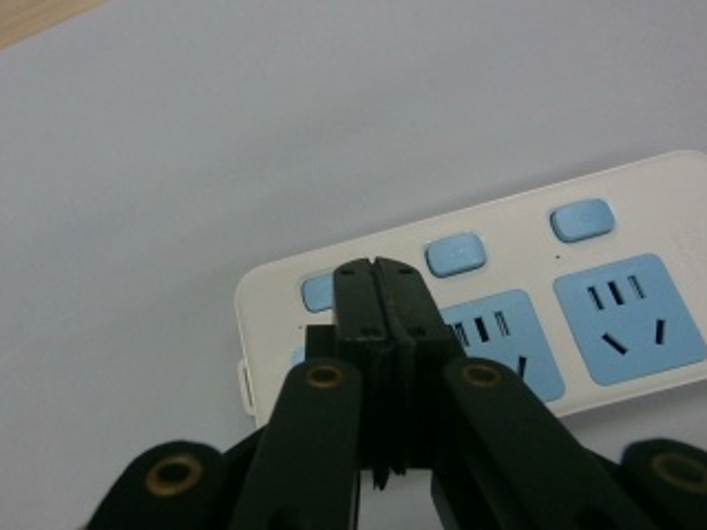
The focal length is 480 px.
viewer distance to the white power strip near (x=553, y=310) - 15cm.
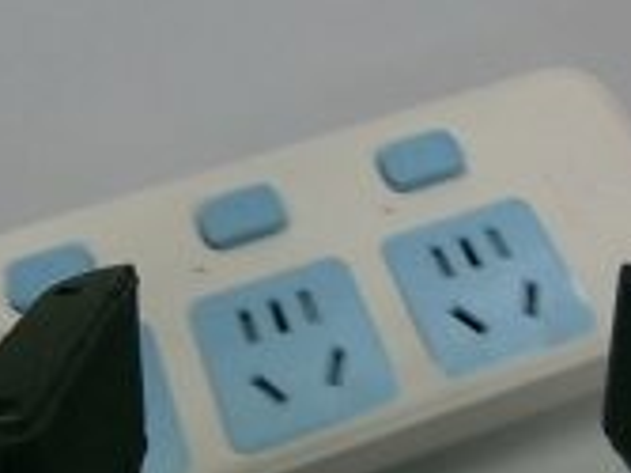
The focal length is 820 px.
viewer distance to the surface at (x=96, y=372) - 8cm.
